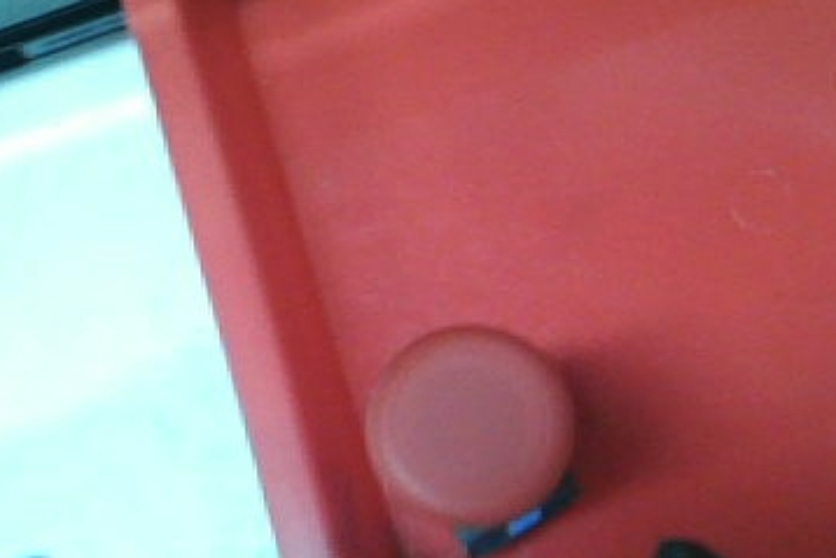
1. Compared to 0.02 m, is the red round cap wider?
yes
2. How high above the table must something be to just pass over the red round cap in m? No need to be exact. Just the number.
0.08
